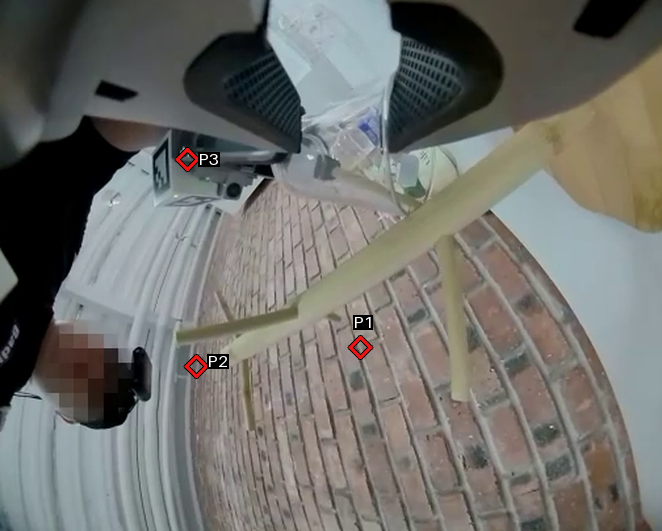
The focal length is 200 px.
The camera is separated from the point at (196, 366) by 116.5 cm.
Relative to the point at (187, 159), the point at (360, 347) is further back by 27.5 cm.
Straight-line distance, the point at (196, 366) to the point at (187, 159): 150.3 cm.
